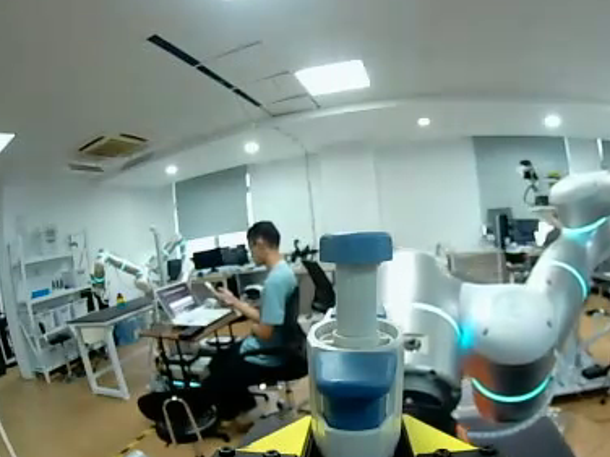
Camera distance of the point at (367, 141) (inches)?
About 202.6in from the camera.

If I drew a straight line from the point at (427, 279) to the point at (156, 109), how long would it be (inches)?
Looks like 133.7in.

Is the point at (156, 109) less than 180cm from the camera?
no

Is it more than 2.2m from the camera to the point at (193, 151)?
yes

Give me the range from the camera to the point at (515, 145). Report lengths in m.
Its depth is about 4.689m.

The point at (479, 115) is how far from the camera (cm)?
It's about 386.8cm away.

